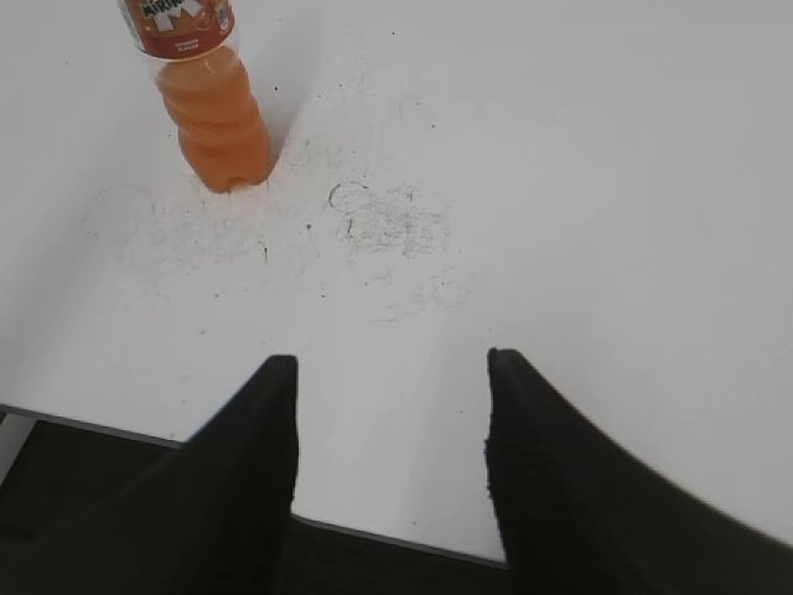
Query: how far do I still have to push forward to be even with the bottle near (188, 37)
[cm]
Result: 24.0
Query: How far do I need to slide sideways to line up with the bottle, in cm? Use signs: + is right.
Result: -10.0
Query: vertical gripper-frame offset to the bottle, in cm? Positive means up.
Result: 5.4
